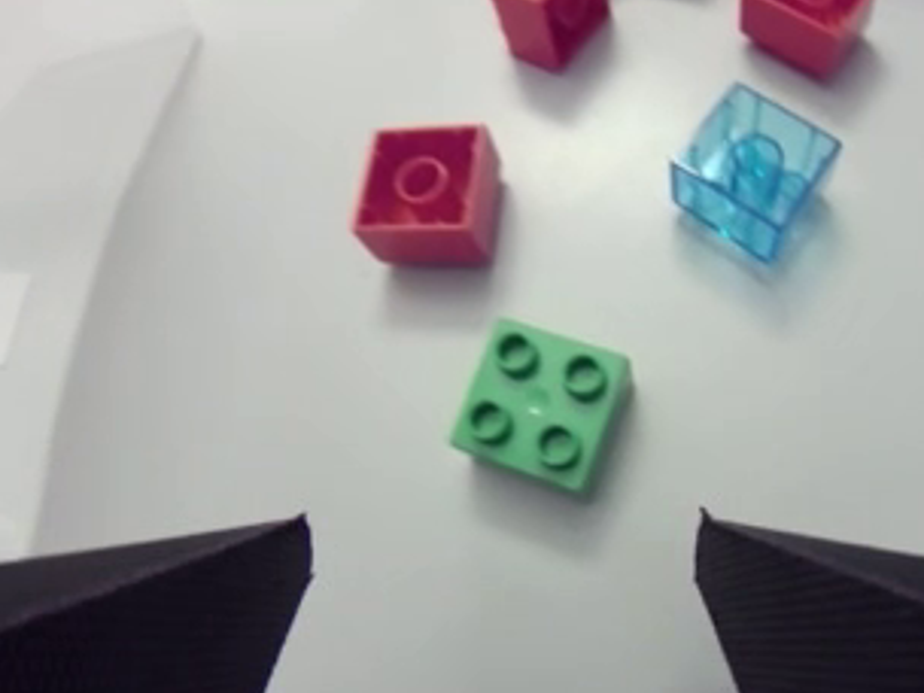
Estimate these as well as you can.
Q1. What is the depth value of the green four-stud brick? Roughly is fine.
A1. About 0.15 m.

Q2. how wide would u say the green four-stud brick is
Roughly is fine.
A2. Around 0.03 m across.

